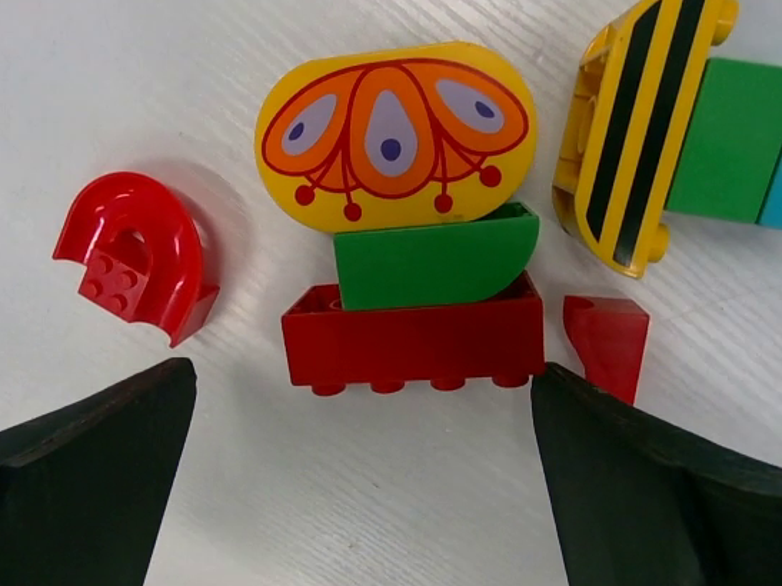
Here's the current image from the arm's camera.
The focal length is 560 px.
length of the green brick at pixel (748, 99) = 0.031 m
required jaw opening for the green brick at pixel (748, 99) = 0.019 m
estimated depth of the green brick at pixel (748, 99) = 0.113 m
